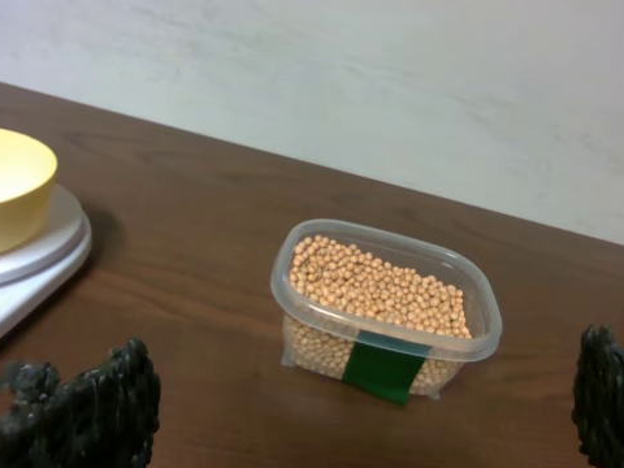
Where's the container at [313, 320] relative to the claw, left or right?
A. left
B. right
A
how much left or right till im lined up with the pale yellow bowl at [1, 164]
A. right: 26.0 cm
B. left: 26.0 cm
B
Is the white scale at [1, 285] right of the gripper or left of it?
A. left
B. right
A
